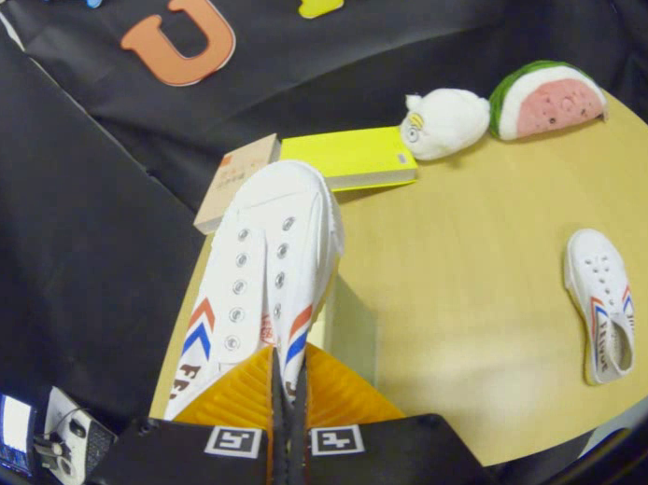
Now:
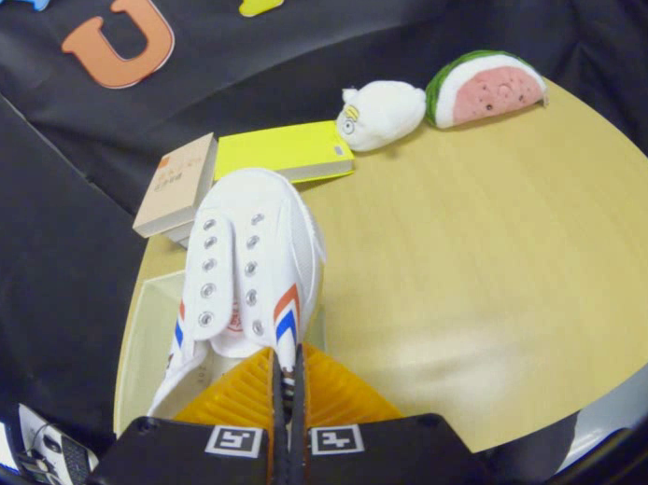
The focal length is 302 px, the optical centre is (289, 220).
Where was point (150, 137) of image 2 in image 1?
[213, 135]
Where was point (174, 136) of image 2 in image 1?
[237, 135]
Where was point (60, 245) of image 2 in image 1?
[117, 236]
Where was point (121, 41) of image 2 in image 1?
[182, 39]
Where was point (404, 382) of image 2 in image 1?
[442, 387]
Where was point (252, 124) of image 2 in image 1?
[316, 126]
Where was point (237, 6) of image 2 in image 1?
[297, 7]
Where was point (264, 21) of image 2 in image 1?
[324, 24]
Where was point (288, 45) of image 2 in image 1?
[351, 48]
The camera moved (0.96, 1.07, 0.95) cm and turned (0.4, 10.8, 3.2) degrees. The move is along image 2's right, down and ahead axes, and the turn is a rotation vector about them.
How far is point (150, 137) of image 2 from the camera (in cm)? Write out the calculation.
Match in image 1: (213, 135)
Lens distortion: too large to triangulate
Depth by eye ≈ 83.9 cm
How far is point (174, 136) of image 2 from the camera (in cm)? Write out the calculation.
Match in image 1: (237, 135)
Lens distortion: too large to triangulate
Depth by eye ≈ 84.5 cm
